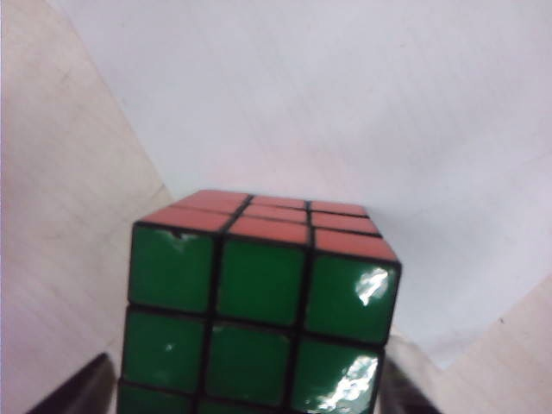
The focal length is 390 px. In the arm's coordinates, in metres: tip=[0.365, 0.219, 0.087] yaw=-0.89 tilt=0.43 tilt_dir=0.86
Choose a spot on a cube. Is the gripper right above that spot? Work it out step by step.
Cube: pixel (261, 295)
Where the gripper would land: (244, 358)
Error right in the image ≈ 0.004 m
Error up in the image ≈ 0.018 m
Image right, in the arm's axes = (cos(yaw), sin(yaw)) = (cos(-0.89), sin(-0.89)) = (0.629, -0.777)
Image up, in the arm's axes = (-sin(yaw), cos(yaw)) = (0.777, 0.629)
Move = error right · image right + error up · image up = 0.004 · (0.629, -0.777) + 0.018 · (0.777, 0.629) = (0.017, 0.008) m
Target = tip + move = (0.365, 0.219) + (0.017, 0.008) = (0.382, 0.227) m
Distance to move = √(0.017² + 0.008²) = 0.019 m
Lined up (within 0.02 m)? 0.019 < 0.02, so yes
